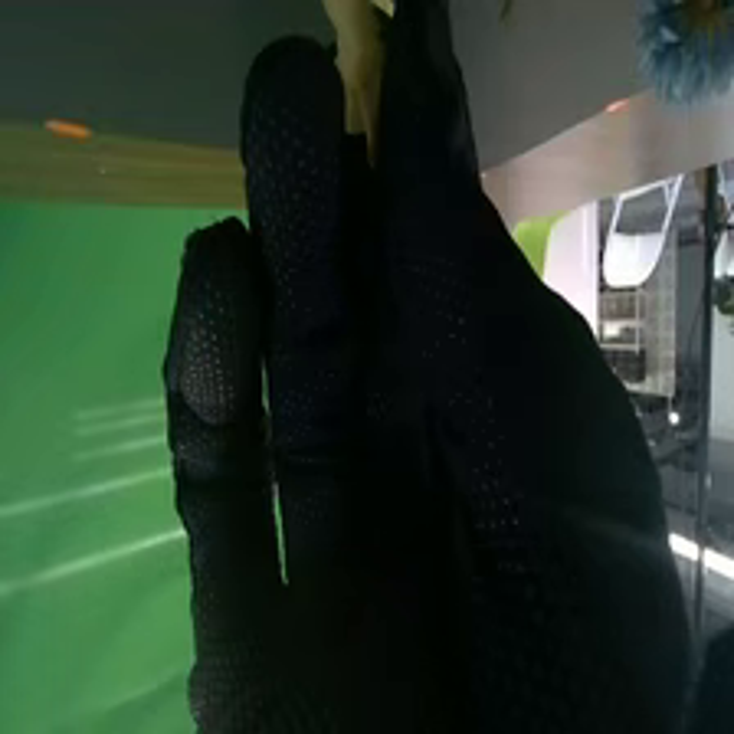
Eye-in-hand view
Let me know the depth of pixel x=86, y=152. 0.240 m
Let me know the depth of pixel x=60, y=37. 0.166 m
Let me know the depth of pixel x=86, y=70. 0.183 m
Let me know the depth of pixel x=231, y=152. 0.261 m
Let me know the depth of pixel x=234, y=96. 0.214 m
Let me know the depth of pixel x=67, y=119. 0.208 m
